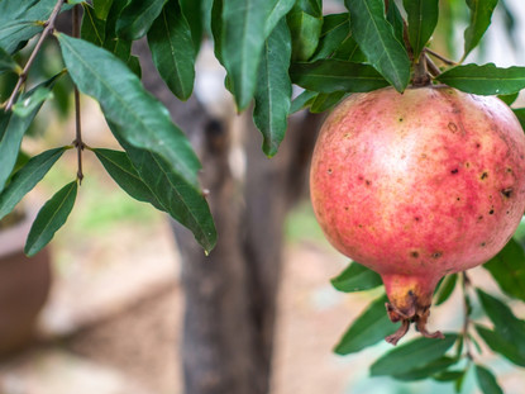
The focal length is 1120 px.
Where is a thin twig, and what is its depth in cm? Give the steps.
Pixel: (77, 100)
Edges: (75, 5), (80, 184)
Size in the image = sqrt((80 - 75)**2 + (184 - 5)**2) = 179 px
Real size ~ 7.4 cm
Depth = focal length * real size / size in the image = 1120 * 7.4 / 179 = 46.3 cm
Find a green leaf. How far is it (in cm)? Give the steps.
Pixel: (129, 105)
Edges: (58, 34), (197, 185)
Size in the image = sqrt((197 - 58)**2 + (185 - 34)**2) = 205 px
Real size ~ 7.0 cm
Depth = focal length * real size / size in the image = 1120 * 7.0 / 205 = 38.2 cm
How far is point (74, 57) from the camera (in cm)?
40.1
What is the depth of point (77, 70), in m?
0.40
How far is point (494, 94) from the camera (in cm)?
44.6
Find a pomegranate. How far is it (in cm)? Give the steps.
Pixel: (419, 188)
Edges: (389, 340), (469, 94)
Size in the image = sqrt((469 - 389)**2 + (340 - 94)**2) = 259 px
Real size ~ 10.0 cm
Depth = focal length * real size / size in the image = 1120 * 10.0 / 259 = 43.2 cm
